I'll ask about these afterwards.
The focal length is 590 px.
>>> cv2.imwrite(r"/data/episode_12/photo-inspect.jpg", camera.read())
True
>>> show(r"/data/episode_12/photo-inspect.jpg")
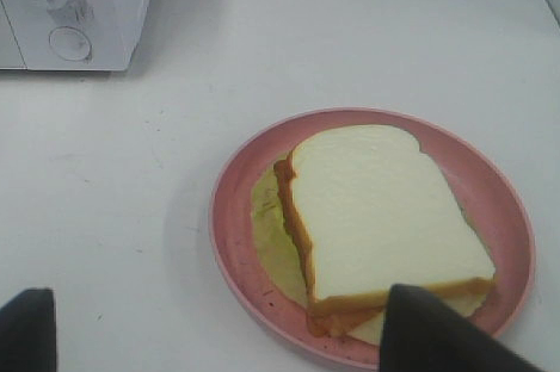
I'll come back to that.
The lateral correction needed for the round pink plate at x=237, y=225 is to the right.
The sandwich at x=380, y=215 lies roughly 0.27 m from the fingertips.
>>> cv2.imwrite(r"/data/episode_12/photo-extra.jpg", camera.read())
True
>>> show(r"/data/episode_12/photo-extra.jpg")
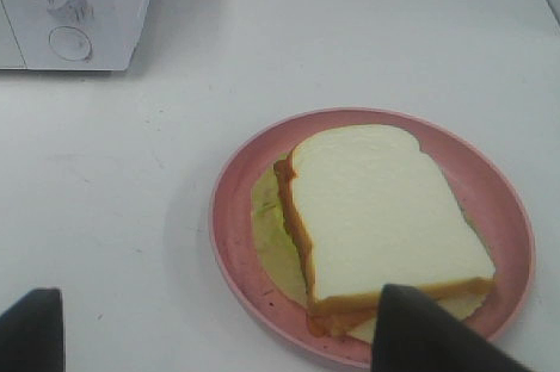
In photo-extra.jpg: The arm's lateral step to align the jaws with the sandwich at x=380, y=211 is 0.11 m to the right.
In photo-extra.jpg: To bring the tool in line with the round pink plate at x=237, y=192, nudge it right.
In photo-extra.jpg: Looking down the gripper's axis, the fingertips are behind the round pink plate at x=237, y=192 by 0.30 m.
